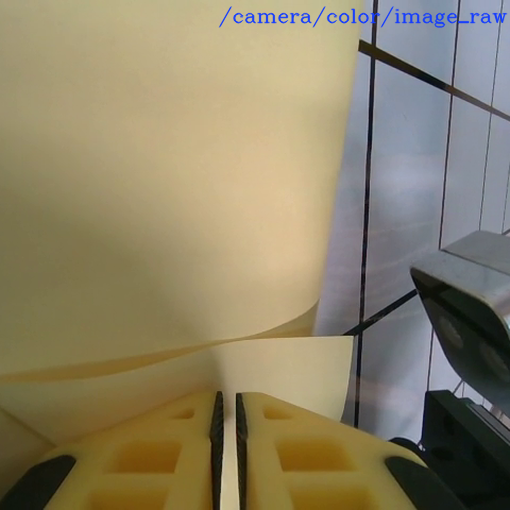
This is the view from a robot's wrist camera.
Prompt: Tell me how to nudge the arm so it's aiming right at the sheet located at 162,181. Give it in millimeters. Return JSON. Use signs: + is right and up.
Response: {"right_mm": -13, "up_mm": 49}

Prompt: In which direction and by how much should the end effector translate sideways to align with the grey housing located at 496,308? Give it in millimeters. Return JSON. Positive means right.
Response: {"right_mm": 59}

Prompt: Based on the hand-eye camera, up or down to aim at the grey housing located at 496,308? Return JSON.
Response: {"estimate": "up"}

